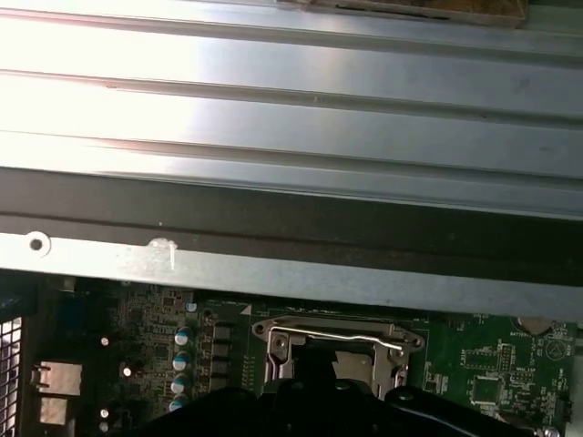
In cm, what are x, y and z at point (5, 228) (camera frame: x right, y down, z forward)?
(-5.3, 0.1, 6.6)

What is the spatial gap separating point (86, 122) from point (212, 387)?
0.609ft

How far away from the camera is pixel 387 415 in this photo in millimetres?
99

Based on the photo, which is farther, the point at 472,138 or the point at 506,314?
the point at 472,138

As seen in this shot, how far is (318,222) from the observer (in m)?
0.065

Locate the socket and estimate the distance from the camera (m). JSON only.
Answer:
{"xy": [274, 346], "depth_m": 0.212}

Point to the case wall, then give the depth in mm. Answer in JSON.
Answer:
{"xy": [274, 274], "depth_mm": 66}

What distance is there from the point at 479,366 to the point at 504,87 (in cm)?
17.9

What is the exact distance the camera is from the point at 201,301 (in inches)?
8.53

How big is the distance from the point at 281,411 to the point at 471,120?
0.220 metres

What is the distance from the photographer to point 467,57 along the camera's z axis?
9.20 inches

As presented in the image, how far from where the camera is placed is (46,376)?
0.189m

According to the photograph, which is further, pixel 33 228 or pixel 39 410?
pixel 39 410

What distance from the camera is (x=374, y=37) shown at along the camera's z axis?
0.768ft

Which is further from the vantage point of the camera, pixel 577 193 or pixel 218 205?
pixel 577 193

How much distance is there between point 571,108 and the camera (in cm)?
23.4

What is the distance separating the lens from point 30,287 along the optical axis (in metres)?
0.183

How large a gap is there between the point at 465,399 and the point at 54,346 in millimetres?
246

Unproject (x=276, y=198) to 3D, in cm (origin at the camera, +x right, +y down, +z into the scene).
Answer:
(-0.3, -0.4, 6.5)
